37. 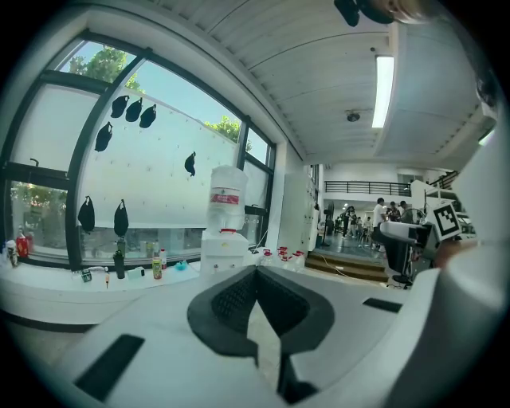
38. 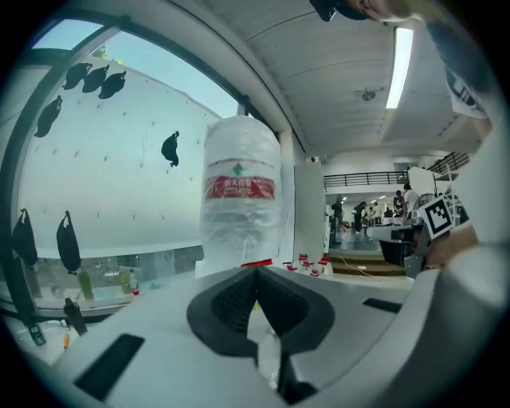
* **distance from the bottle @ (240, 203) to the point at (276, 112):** 197 centimeters.
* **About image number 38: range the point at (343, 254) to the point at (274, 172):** 280 centimeters.
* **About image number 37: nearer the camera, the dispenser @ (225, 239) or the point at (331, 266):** The dispenser @ (225, 239).
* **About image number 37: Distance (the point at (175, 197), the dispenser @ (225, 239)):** 81 centimeters.
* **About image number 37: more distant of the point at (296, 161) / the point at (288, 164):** The point at (296, 161).
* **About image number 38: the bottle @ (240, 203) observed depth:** 29 centimeters.
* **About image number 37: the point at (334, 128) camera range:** 189 centimeters.
